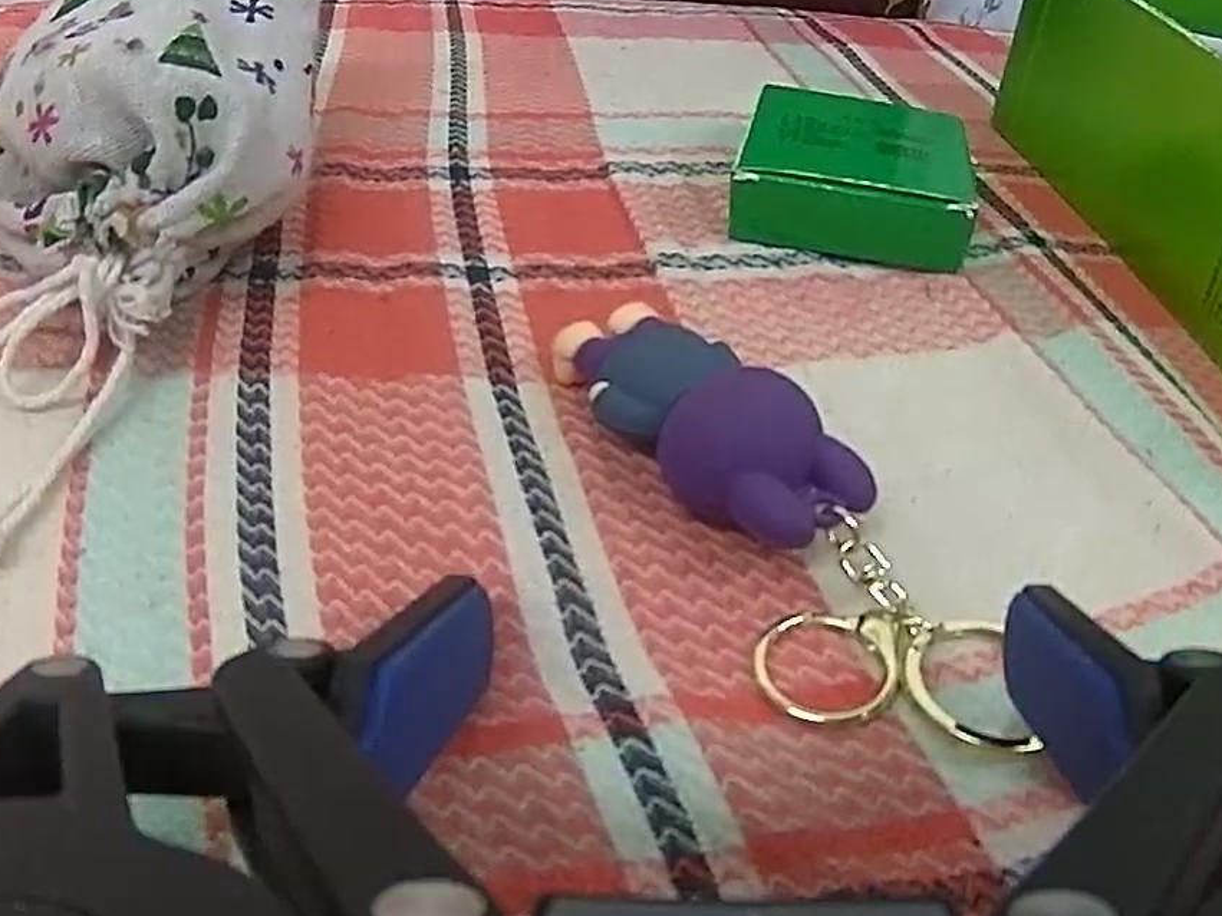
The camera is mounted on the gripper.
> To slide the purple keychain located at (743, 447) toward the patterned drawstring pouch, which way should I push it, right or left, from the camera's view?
Left.
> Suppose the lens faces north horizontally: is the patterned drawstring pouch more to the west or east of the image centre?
West.
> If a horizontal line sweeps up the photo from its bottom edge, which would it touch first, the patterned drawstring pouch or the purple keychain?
The purple keychain.
